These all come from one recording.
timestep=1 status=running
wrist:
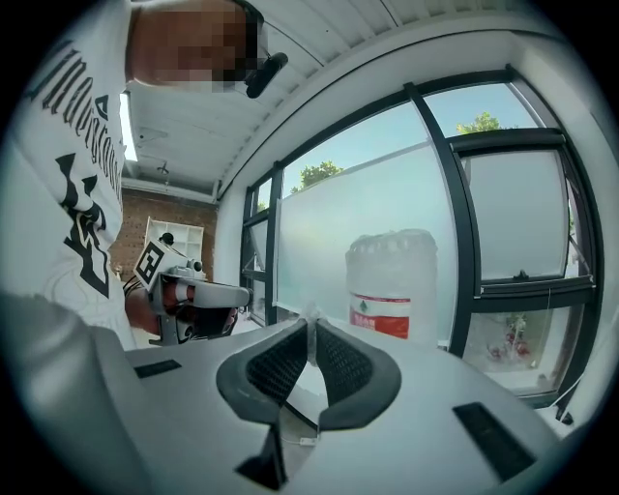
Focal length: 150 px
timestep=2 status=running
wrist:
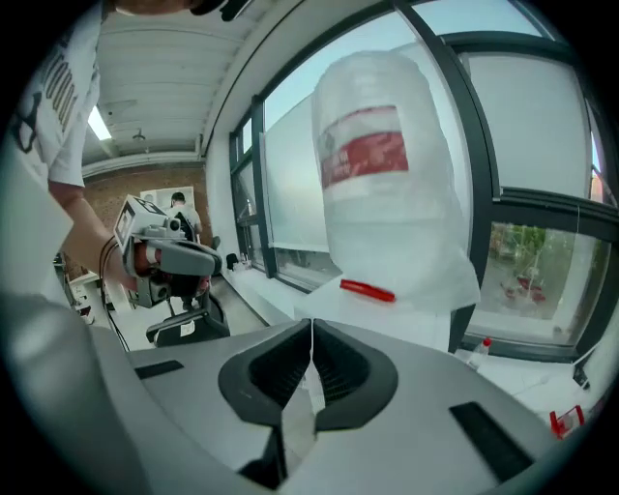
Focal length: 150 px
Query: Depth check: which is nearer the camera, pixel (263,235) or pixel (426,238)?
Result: Pixel (426,238).
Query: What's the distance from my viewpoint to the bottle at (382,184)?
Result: 0.6 feet.
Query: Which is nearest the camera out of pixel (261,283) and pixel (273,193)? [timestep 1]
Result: Pixel (273,193).
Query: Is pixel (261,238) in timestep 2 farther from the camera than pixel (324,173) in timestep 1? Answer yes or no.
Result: Yes.
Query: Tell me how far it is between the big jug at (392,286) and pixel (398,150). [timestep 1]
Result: 3.4 feet.
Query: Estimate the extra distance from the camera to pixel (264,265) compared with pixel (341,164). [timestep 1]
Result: 2.4 feet.
